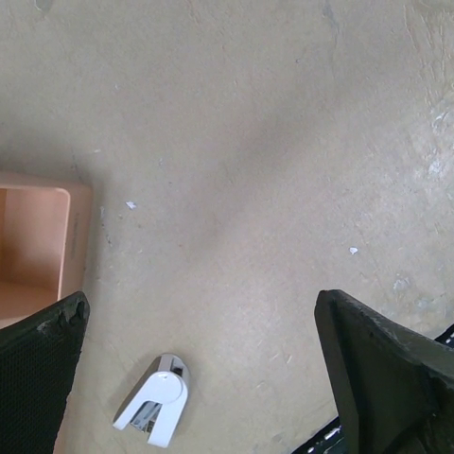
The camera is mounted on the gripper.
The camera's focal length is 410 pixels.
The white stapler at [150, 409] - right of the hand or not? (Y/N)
N

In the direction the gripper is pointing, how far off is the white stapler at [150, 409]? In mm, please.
22

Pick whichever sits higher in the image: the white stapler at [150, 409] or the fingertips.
the fingertips

